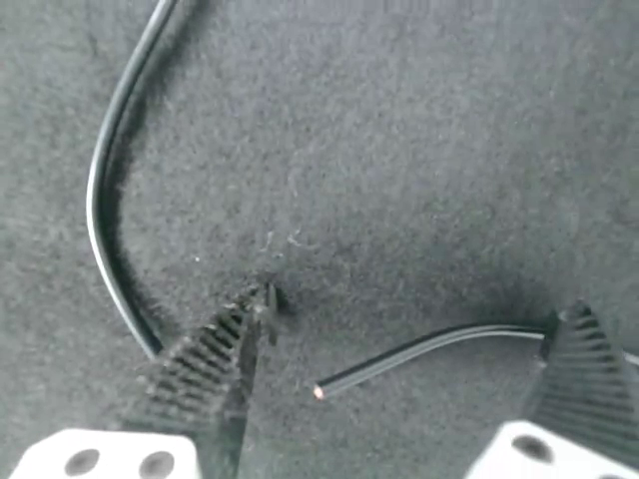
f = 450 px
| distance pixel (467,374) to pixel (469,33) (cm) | 8.9 |
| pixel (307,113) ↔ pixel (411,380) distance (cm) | 7.9 |
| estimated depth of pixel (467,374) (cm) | 12.8 |
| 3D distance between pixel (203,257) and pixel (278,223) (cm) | 2.2 |
